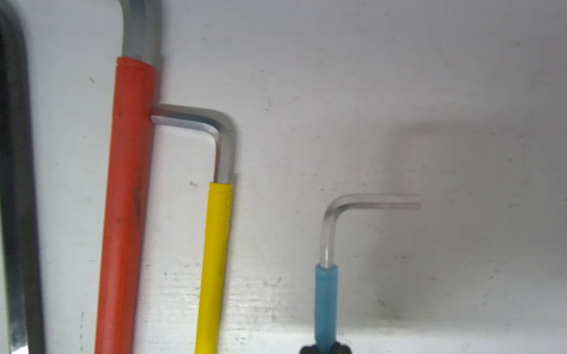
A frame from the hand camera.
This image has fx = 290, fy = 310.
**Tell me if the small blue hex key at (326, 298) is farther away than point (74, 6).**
No.

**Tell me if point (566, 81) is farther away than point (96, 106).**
No.

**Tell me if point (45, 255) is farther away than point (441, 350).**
Yes.

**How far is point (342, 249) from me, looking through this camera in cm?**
12.7

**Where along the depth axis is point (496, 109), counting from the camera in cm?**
11.4

